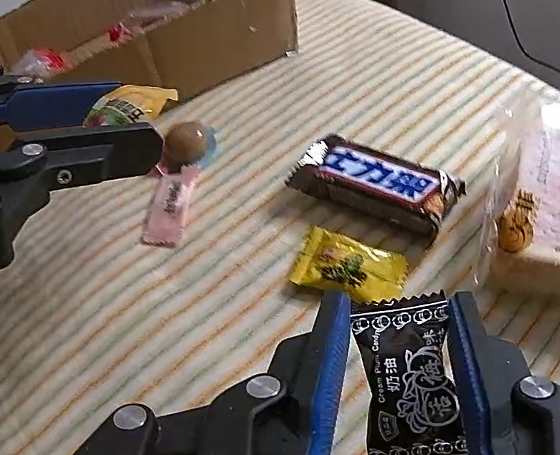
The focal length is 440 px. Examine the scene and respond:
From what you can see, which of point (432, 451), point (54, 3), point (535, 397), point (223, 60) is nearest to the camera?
point (535, 397)

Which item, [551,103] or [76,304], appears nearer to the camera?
[551,103]

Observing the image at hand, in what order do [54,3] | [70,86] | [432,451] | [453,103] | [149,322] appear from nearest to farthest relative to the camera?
[432,451] < [70,86] < [149,322] < [453,103] < [54,3]

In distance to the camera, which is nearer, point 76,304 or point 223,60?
point 76,304

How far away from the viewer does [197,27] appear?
23.7 centimetres

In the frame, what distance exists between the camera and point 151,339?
0.184m

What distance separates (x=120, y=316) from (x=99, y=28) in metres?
0.281

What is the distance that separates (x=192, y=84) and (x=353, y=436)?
21.9 centimetres

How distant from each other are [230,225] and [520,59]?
0.526m

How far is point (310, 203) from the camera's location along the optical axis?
214mm

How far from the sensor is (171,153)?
0.792ft

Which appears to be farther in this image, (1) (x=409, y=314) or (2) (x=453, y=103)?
(2) (x=453, y=103)

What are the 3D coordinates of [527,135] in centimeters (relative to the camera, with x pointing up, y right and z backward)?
(4.0, 10.5, -16.6)

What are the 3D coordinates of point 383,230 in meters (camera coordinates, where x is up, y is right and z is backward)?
(-0.001, 0.047, -0.197)

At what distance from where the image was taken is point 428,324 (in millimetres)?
110

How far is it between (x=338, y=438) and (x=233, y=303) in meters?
0.072

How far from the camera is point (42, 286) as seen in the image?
209 millimetres

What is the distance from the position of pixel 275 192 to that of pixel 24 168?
0.432 feet

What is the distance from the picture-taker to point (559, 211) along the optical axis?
14.7cm

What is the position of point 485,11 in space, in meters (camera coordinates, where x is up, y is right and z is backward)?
(0.309, 0.279, -0.524)

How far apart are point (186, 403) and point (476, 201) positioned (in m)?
0.160

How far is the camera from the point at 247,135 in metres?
0.250

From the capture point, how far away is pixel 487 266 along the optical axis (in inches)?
6.11
